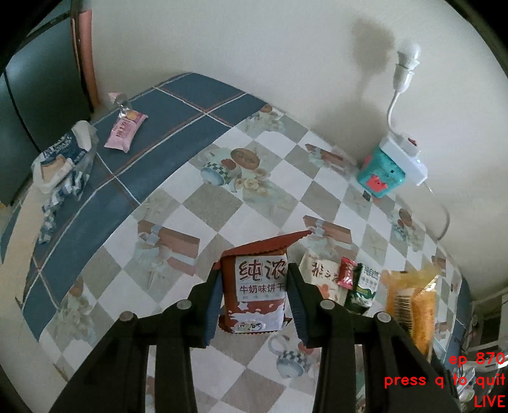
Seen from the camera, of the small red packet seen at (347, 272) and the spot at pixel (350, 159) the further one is the spot at pixel (350, 159).
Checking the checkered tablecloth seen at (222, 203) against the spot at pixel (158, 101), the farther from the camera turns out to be the spot at pixel (158, 101).
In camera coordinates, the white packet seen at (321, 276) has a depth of 241 millimetres.
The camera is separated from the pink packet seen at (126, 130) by 264 millimetres.
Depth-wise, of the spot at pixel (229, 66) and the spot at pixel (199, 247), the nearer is the spot at pixel (199, 247).
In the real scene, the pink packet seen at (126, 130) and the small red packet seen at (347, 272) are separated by 423 millimetres, point to point.
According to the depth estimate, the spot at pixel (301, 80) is 336 millimetres from the camera.
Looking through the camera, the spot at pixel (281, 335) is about 216 millimetres away.
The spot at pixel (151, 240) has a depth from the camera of 232 millimetres.
